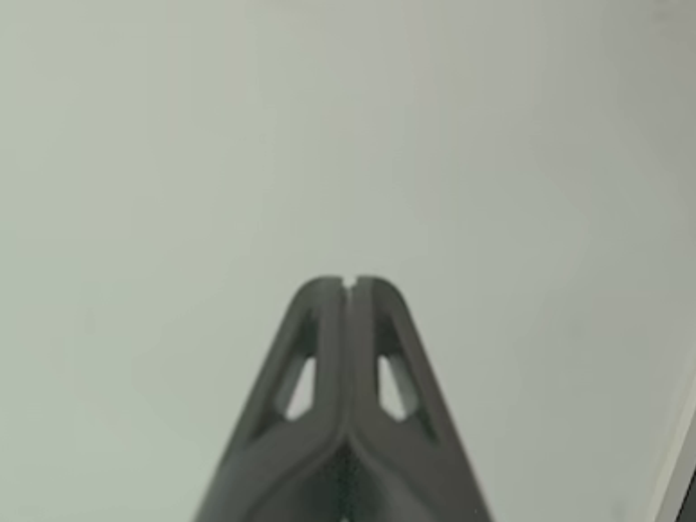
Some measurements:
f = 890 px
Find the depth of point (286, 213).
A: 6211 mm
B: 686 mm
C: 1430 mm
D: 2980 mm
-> B: 686 mm
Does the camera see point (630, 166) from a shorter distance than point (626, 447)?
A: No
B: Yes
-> B: Yes
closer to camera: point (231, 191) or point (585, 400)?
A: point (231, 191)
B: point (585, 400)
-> A: point (231, 191)
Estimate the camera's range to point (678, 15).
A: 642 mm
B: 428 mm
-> A: 642 mm
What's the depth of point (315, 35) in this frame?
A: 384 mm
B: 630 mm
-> B: 630 mm
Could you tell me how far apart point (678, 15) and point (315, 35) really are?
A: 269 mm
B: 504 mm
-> A: 269 mm
